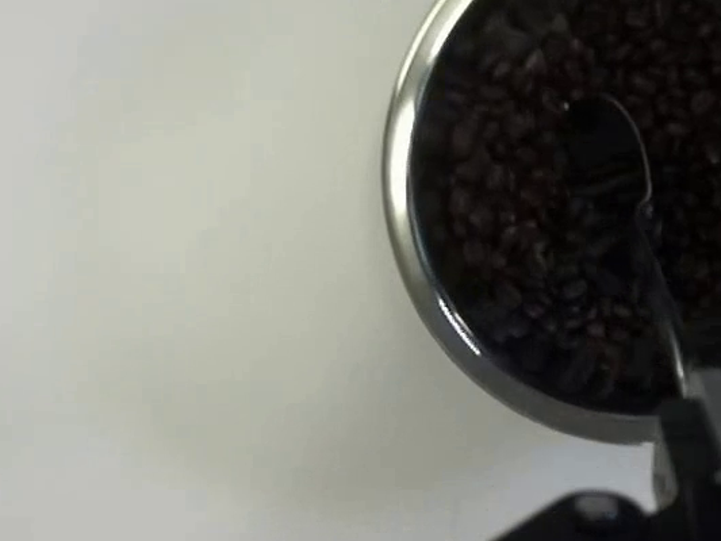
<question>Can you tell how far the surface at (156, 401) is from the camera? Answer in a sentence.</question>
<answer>The camera is separated from the surface at (156, 401) by 44.4 cm.</answer>
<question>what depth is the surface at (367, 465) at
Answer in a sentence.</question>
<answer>By my estimate, the surface at (367, 465) is 44.0 cm from the camera.</answer>
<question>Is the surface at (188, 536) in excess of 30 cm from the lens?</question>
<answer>yes</answer>
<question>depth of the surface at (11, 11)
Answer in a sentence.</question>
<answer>Along the camera's viewing axis, the surface at (11, 11) is 42.3 cm out.</answer>
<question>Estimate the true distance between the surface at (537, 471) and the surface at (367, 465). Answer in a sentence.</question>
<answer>In the real scene, the surface at (537, 471) and the surface at (367, 465) are separated by 7.5 cm, point to point.</answer>
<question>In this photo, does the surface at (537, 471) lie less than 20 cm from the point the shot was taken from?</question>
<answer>no</answer>
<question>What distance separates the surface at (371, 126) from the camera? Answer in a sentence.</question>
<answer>The estimated depth of the surface at (371, 126) from the camera is 42.0 cm.</answer>
